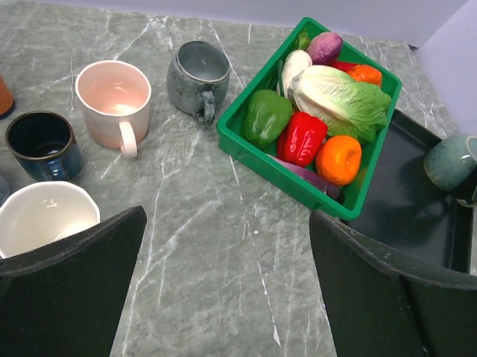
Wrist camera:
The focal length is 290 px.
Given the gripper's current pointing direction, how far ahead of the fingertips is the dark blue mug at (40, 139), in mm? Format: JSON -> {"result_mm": 179}
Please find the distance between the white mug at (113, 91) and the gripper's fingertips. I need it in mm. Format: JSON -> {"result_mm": 330}
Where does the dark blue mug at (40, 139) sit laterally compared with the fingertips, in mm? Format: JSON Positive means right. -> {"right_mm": -238}
